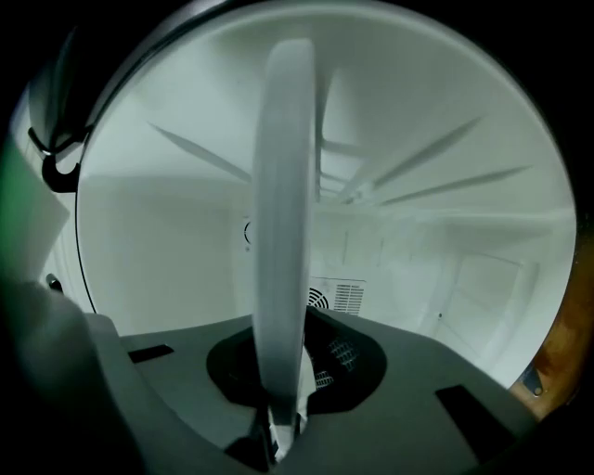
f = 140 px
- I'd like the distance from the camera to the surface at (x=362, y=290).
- About 213 mm.
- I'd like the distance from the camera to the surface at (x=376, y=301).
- About 212 mm.
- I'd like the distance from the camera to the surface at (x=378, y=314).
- About 214 mm.
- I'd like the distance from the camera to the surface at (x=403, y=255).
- About 202 mm.
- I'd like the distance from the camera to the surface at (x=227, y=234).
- About 221 mm.
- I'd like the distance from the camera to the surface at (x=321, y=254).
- About 221 mm.
